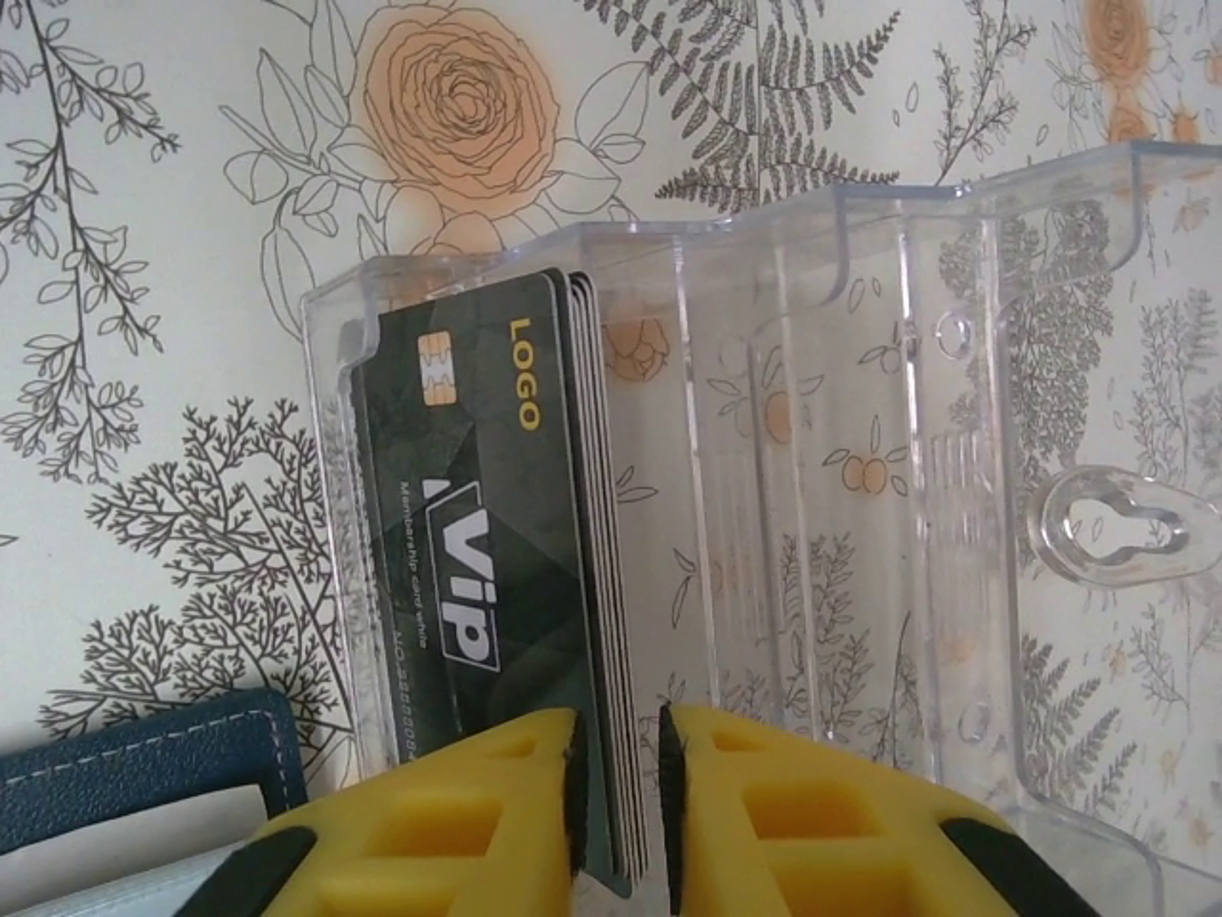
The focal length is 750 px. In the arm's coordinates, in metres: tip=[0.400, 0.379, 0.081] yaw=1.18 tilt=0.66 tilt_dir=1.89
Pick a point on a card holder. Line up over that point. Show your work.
Card holder: pixel (134, 784)
Where the gripper would land: (595, 722)
Error right in the picture ~ -0.054 m
Error up in the picture ~ -0.015 m
Picture right, in the arm's axes = (cos(yaw), sin(yaw)) = (cos(1.18), sin(1.18)) = (0.381, 0.925)
Picture up, in the arm's axes = (-sin(yaw), cos(yaw)) = (-0.925, 0.381)
Move = error right * picture right + error up * picture up = -0.054 * (0.381, 0.925) + (-0.015) * (-0.925, 0.381) = (-0.007, -0.056) m
Target = tip + move = (0.400, 0.379) + (-0.007, -0.056) = (0.393, 0.323) m
Length of the move = sqrt((-0.007)**2 + (-0.056)**2) = 0.056 m
Lined up before the move (within 0.02 m)? 0.056 >= 0.02, so no
